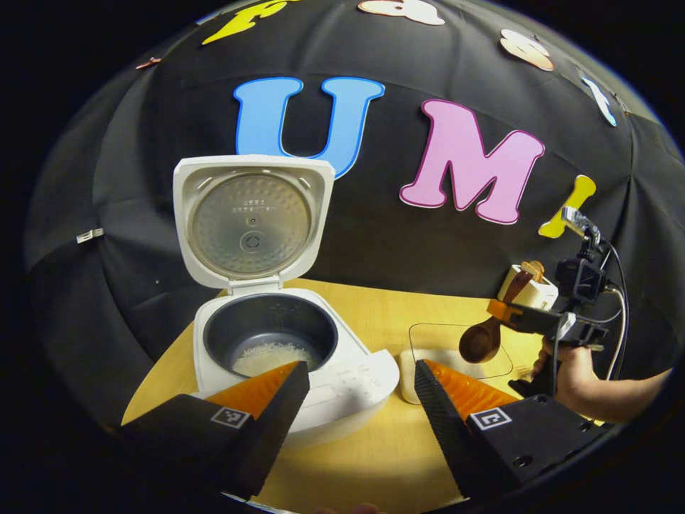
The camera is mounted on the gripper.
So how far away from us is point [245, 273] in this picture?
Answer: 0.371 meters
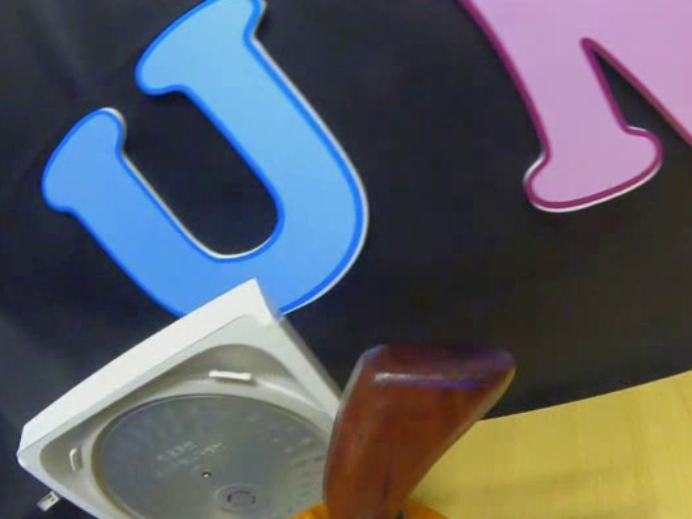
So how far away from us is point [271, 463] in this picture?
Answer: 0.240 meters
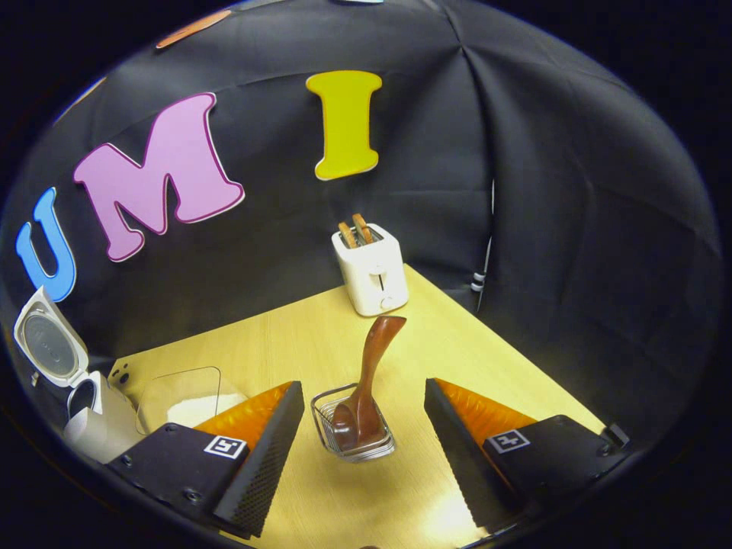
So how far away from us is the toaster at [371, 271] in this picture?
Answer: 0.462 meters
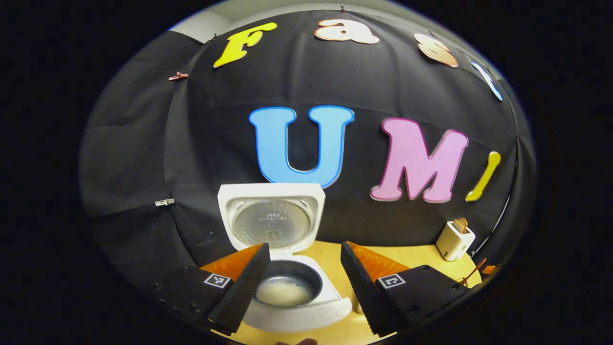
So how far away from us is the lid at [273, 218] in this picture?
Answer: 0.339 meters
